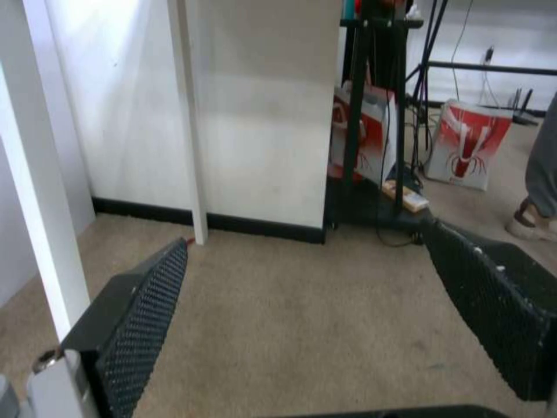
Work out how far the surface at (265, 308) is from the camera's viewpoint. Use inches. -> 31.8
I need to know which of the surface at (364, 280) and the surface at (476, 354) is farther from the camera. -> surface at (364, 280)
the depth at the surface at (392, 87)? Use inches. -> 44.8
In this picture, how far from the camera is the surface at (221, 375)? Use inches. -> 25.7
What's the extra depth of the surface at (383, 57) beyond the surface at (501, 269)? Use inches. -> 43.1
